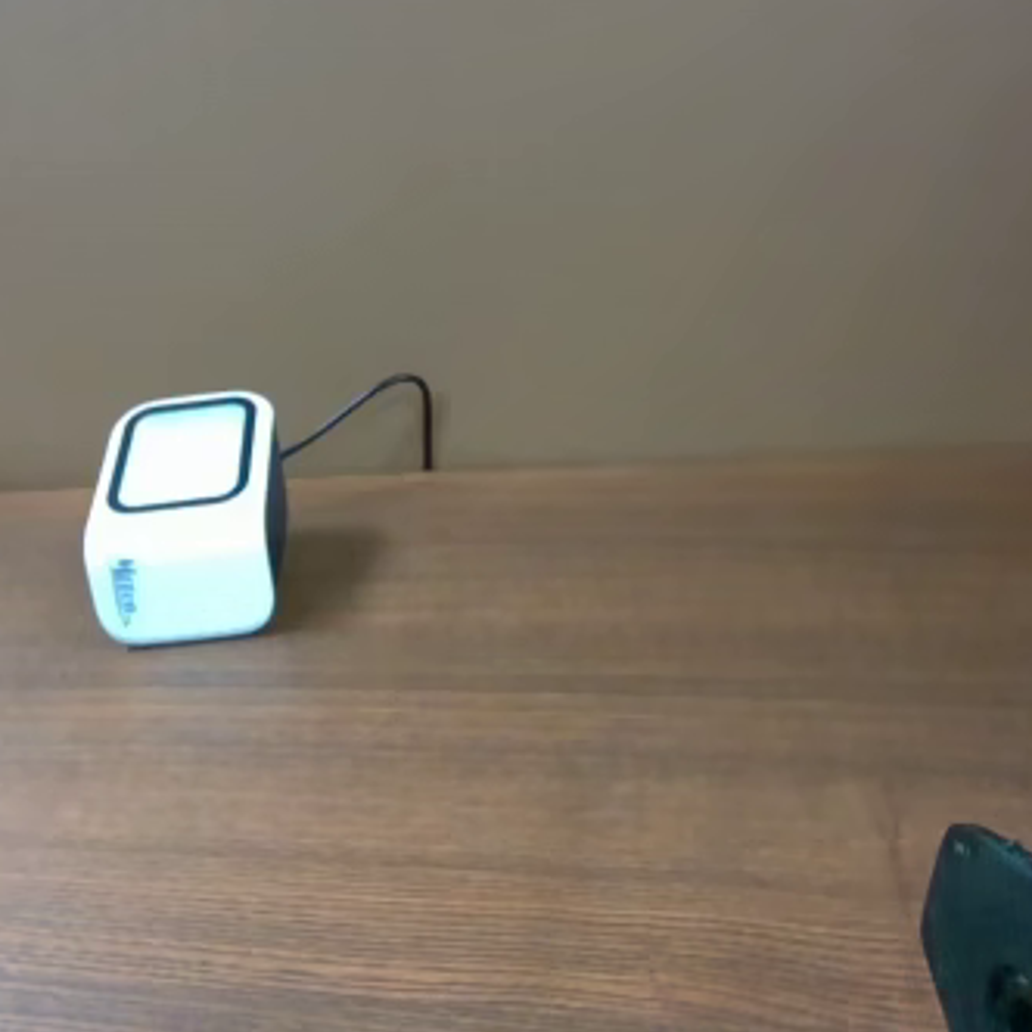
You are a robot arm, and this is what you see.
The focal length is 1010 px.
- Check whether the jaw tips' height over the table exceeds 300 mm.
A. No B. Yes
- A
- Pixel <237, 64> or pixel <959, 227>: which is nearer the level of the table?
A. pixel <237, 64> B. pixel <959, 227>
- B
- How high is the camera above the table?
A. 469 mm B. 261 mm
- B
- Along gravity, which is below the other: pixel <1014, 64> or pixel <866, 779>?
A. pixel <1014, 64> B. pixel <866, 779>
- B
